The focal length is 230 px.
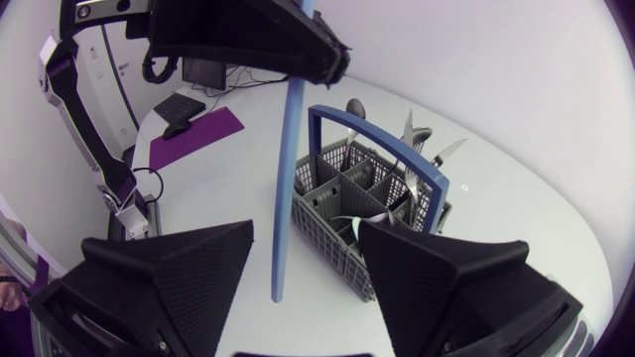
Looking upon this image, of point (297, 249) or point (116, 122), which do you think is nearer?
point (297, 249)

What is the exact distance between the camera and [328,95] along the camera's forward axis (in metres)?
0.837

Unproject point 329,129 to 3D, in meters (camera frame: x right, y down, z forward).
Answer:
(0.062, -0.109, 0.645)

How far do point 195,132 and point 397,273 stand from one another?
2.652 feet

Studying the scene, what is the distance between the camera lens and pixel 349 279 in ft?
0.905

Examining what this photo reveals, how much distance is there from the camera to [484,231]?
0.330 m

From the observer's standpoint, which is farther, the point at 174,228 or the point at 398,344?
the point at 174,228

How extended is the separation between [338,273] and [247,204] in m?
0.237

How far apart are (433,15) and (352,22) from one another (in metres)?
0.384

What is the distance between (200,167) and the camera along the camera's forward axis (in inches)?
22.63

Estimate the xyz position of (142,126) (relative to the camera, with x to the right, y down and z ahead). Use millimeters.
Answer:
(-823, -202, 886)

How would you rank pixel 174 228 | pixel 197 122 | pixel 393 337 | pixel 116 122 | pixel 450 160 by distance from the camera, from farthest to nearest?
pixel 116 122
pixel 197 122
pixel 450 160
pixel 174 228
pixel 393 337

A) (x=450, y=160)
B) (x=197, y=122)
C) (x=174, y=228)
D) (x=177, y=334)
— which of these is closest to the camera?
(x=177, y=334)

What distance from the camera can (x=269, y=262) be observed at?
0.353m

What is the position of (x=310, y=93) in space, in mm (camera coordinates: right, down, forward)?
(7, -293, 869)

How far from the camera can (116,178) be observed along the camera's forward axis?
1.021 feet

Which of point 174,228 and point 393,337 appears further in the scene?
point 174,228

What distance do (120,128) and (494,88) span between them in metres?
3.232

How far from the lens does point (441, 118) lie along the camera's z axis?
2.132 ft

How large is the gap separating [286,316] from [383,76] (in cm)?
87.7

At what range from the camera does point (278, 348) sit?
23.9 cm

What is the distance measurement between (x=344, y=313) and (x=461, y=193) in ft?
1.153

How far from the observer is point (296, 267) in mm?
342
